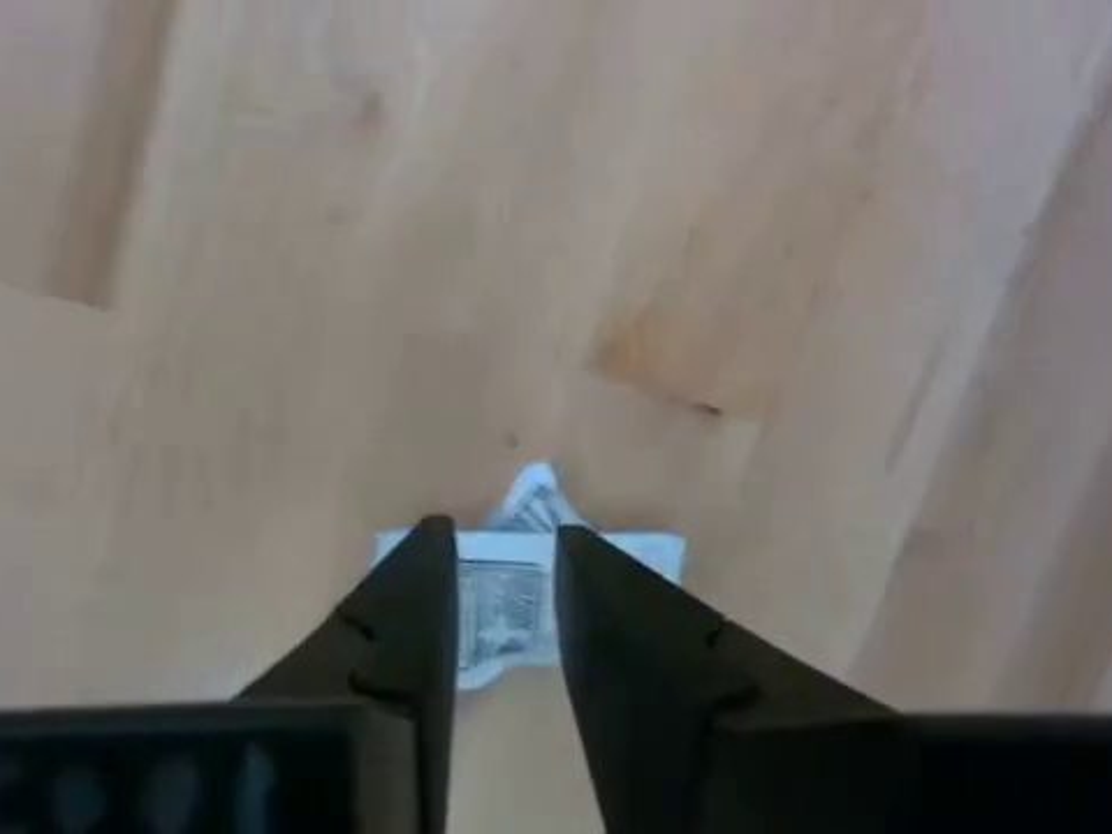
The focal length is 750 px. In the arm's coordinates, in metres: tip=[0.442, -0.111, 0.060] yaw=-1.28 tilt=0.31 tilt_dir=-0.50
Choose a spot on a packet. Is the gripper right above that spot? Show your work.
Packet: at (506, 608)
Spot straight below the gripper: (453, 494)
Gap right in the picture ≈ 0.011 m
Gap up in the picture ≈ -0.024 m
Picture right, in the arm's axes = (cos(yaw), sin(yaw)) = (cos(-1.28), sin(-1.28)) = (0.287, -0.958)
Picture up, in the arm's axes = (-sin(yaw), cos(yaw)) = (0.958, 0.287)
Move = gap right × picture right + gap up × picture up = 0.011 × (0.287, -0.958) + (-0.024) × (0.958, 0.287) = (-0.020, -0.017) m
New position = tip + move = (0.442, -0.111) + (-0.020, -0.017) = (0.422, -0.128) m
Distance to move = √((-0.020)² + (-0.017)²) = 0.026 m
Lined up (within 0.02 m)? 0.026 ≥ 0.02, so no
